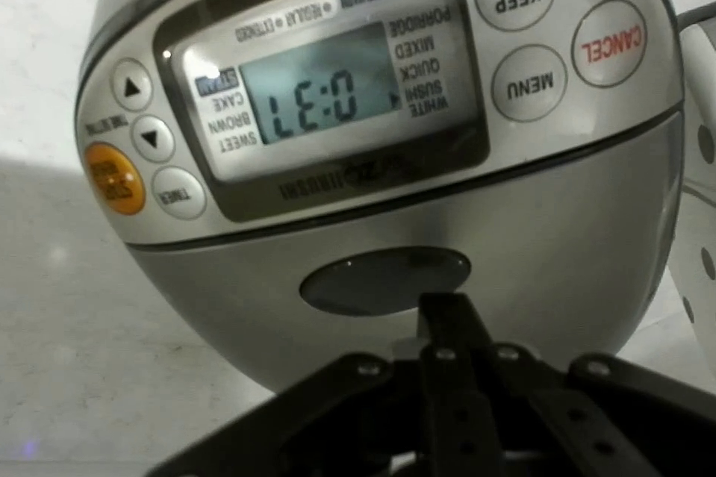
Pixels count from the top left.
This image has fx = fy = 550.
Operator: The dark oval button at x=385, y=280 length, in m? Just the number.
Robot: 0.060
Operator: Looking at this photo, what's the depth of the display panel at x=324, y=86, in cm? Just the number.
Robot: 15.6
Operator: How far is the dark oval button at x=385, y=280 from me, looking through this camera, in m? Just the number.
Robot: 0.189
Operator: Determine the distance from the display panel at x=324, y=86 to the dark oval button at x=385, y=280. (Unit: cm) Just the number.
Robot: 6.8
